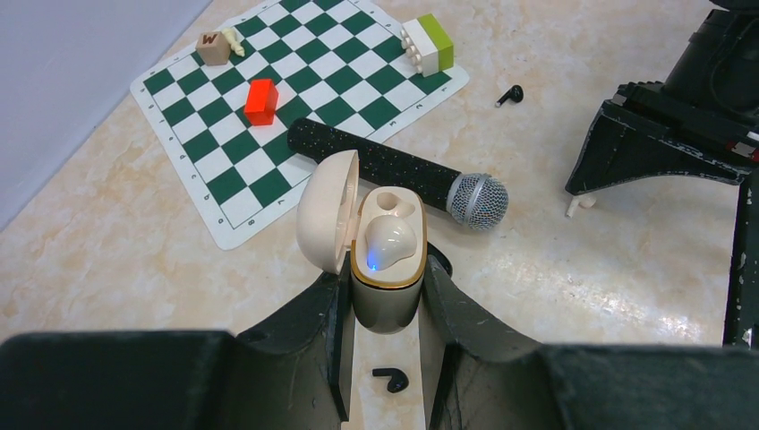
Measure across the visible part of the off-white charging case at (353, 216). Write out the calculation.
Real size ≈ 4.9 cm
Opposite edges: (315, 170), (419, 296)
Size in pixels = √((419 - 315)² + (296 - 170)²) = 163 px
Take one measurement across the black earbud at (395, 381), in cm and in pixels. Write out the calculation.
Real size ≈ 2.3 cm
Opposite edges: (382, 368), (403, 389)
Size in pixels = √((403 - 382)² + (389 - 368)²) = 30 px
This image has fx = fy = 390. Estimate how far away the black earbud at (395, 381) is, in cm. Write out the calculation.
Depth = focal length · real size / size in pixels = 390 · 2.3 / 30 = 29.9 cm
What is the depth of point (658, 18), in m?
0.450
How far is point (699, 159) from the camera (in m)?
0.256
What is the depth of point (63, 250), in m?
0.421
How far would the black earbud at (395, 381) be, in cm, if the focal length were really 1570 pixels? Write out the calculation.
Depth = focal length · real size / size in pixels = 1570 · 2.3 / 30 = 120.4 cm
